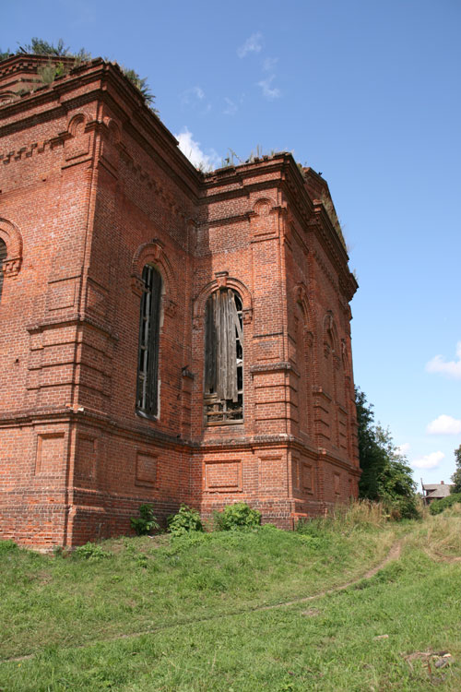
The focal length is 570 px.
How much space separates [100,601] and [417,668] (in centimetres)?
422

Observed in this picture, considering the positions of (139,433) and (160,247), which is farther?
(160,247)

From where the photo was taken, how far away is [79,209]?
37.9 feet

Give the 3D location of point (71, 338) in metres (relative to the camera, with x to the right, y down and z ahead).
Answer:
(-2.94, -0.14, 10.55)

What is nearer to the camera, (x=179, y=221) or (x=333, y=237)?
(x=179, y=221)

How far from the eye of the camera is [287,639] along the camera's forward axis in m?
5.71

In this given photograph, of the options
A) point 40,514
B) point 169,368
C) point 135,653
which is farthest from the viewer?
point 169,368

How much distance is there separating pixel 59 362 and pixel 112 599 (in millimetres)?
4583

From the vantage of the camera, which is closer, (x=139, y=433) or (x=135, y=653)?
(x=135, y=653)

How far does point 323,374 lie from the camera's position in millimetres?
17734

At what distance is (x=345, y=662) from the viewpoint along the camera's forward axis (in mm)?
4871

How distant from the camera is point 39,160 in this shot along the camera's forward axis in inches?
507

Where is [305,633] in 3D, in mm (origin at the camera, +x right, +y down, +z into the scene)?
(784, 2996, 5953)

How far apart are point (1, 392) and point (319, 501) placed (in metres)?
8.57

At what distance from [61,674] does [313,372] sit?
12930 mm

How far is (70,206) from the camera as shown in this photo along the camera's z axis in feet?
38.3

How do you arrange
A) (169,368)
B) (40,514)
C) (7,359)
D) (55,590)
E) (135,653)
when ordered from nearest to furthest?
(135,653) < (55,590) < (40,514) < (7,359) < (169,368)

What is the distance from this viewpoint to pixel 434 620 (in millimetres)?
5984

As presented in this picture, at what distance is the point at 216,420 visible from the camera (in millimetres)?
14375

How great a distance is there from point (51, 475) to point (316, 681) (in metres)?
6.52

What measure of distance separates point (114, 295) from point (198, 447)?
14.3 ft

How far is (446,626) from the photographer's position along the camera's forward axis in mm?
5668

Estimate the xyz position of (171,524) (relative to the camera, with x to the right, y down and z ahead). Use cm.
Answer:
(-129, 386, 1234)
